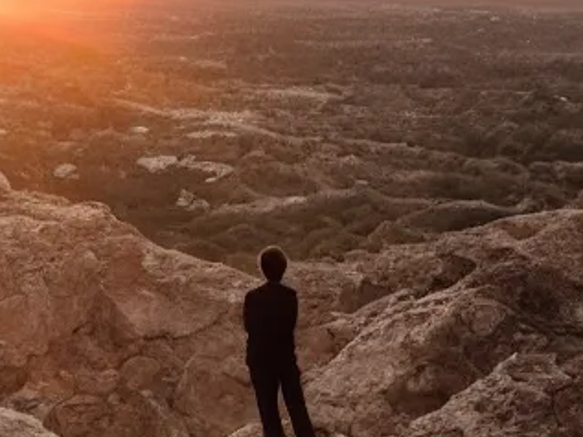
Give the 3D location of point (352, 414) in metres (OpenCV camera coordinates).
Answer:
(0.58, 1.87, 9.96)

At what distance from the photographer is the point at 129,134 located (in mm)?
75849

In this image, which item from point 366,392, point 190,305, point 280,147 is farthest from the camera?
point 280,147

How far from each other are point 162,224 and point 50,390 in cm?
3846

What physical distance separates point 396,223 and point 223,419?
1334 inches

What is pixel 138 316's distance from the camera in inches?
465

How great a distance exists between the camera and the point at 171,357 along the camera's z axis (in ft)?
37.7

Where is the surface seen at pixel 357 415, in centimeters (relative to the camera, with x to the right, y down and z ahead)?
(63, 188, 992)

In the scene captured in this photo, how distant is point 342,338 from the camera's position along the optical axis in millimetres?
12222

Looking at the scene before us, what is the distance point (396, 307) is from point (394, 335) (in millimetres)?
1056

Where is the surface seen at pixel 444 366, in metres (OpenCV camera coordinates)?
(1.51, 1.47, 10.36)

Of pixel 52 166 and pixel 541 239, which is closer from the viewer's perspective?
pixel 541 239

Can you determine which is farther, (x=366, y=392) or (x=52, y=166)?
(x=52, y=166)

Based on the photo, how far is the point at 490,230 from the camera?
1415 cm

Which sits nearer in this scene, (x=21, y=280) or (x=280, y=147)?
(x=21, y=280)

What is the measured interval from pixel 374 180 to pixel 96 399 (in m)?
55.7

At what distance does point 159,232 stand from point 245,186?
15.5m

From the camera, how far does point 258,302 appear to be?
7370 millimetres

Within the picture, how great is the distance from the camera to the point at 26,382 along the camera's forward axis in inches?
418

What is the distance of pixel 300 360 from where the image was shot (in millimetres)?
11848

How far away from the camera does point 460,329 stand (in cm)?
1076

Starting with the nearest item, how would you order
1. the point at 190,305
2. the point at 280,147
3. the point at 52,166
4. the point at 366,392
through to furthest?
the point at 366,392
the point at 190,305
the point at 52,166
the point at 280,147

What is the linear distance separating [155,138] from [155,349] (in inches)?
2543
